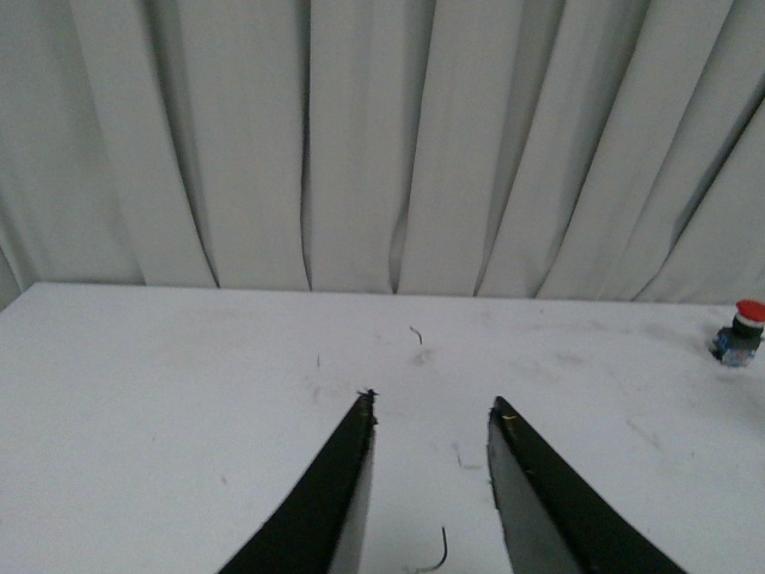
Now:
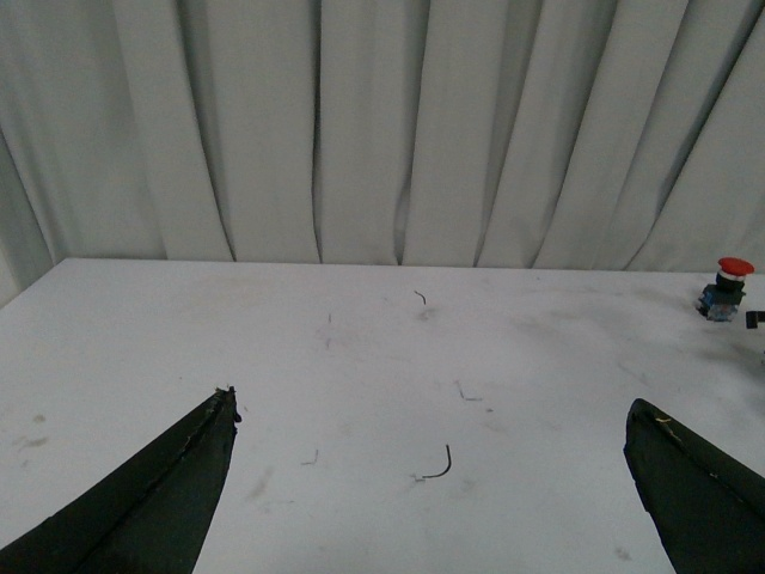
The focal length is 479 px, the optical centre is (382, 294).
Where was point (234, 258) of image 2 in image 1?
[218, 285]
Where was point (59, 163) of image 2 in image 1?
[20, 185]
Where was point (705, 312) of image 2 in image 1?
[720, 356]
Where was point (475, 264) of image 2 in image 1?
[475, 294]
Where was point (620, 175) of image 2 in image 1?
[636, 208]
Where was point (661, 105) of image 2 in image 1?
[685, 136]
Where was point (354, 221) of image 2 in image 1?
[346, 250]
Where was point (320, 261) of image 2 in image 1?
[310, 289]
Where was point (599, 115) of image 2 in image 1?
[616, 146]
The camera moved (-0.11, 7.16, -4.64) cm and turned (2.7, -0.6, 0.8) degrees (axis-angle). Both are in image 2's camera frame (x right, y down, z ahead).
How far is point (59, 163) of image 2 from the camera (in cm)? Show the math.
In image 1: (20, 185)
Lens distortion: small
Without the rotation = (20, 185) rotated by (-2.7, 0.6, -0.8) degrees = (30, 214)
Disparity in y = 214 - 163 = 51 px
Pixels from centre = 214 - 294 = -80 px
Depth = (focal length · move down - pixels from centre · move ahead) / disparity = (479 · 7.16 - (-80) · (-4.64)) / 51 = (3429.64 - 371.2) / 51 = 3058.44 / 51 = 60.0 cm
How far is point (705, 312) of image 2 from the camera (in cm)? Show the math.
In image 1: (720, 356)
Lens distortion: small
Without the rotation = (720, 356) rotated by (-2.7, 0.6, -0.8) degrees = (731, 375)
Disparity in y = 375 - 312 = 63 px
Pixels from centre = 375 - 294 = 81 px
Depth = (focal length · move down - pixels from centre · move ahead) / disparity = (479 · 7.16 - 81 · (-4.64)) / 63 = (3429.64 - (-375.84)) / 63 = 3805.48 / 63 = 60.4 cm
